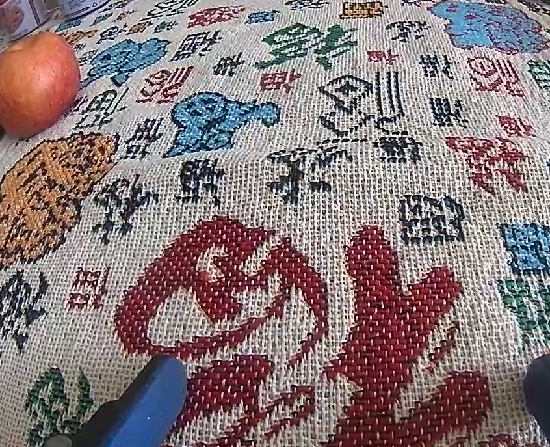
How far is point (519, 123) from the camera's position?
0.16 meters

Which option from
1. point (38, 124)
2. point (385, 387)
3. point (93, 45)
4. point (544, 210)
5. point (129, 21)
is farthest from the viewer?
point (129, 21)

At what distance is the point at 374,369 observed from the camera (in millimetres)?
107

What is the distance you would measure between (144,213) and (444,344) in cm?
12.3

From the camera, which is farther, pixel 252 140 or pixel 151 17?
pixel 151 17

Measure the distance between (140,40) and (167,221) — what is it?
20.7 centimetres

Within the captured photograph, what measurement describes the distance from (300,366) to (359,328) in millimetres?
21

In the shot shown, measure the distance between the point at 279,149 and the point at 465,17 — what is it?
195 mm

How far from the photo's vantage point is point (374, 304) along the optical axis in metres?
0.12

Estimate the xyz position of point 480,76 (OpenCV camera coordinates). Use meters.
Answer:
(0.110, -0.084, 0.190)

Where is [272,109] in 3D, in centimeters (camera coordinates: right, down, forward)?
(-0.2, -5.6, 19.2)

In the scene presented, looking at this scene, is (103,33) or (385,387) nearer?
(385,387)

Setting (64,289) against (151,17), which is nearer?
(64,289)

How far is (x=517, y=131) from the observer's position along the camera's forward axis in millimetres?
159

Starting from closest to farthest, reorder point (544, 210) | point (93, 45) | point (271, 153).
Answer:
point (544, 210) < point (271, 153) < point (93, 45)

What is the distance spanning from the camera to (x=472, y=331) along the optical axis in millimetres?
107

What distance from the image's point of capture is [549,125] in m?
0.16

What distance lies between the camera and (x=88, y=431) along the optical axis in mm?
73

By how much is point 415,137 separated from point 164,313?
0.12m

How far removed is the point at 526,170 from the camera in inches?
5.50

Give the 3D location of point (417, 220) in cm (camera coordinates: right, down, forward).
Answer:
(5.1, -0.1, 13.7)

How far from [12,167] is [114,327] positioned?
0.497 ft

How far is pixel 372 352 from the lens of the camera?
0.11 meters
